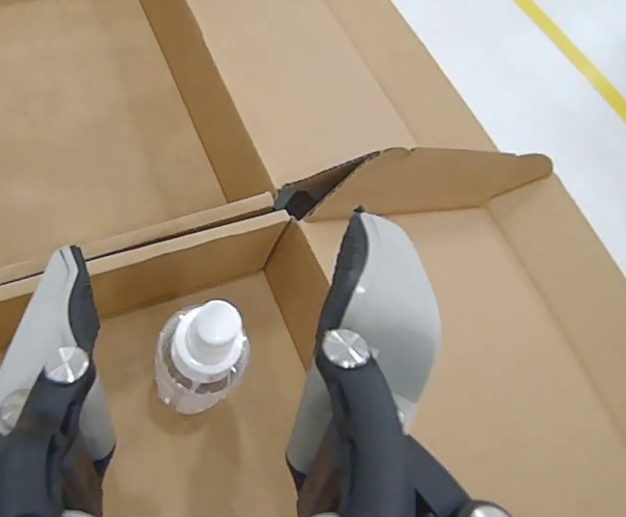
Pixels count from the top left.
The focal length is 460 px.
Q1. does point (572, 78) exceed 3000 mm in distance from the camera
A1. no

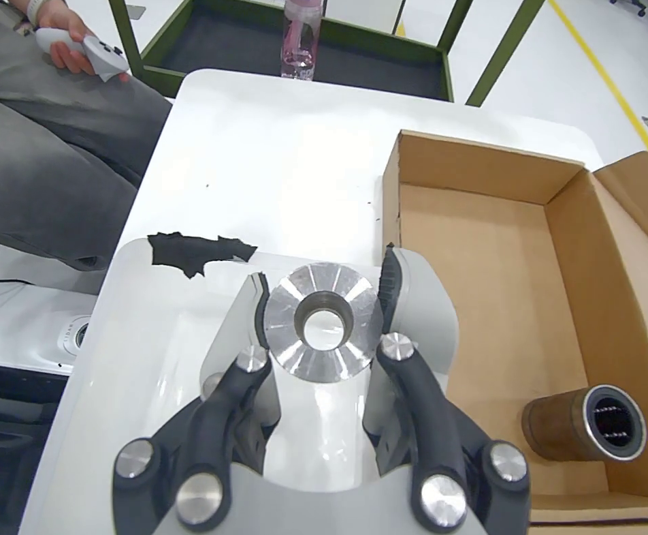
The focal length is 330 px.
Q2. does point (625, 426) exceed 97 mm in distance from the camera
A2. yes

